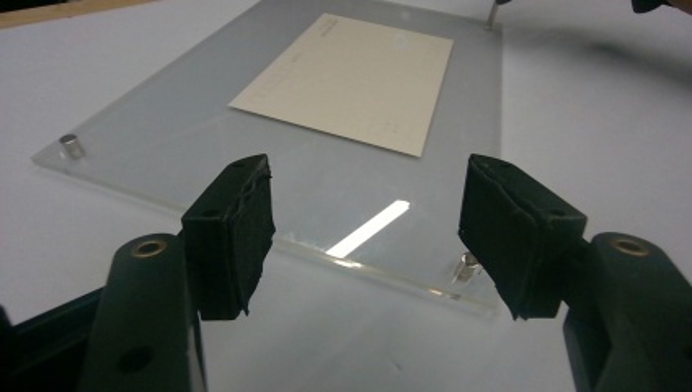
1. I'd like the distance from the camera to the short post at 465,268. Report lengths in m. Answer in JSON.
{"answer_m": 0.163}
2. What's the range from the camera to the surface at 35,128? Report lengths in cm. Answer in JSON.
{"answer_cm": 21.0}
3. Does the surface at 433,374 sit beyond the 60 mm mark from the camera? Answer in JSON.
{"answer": true}
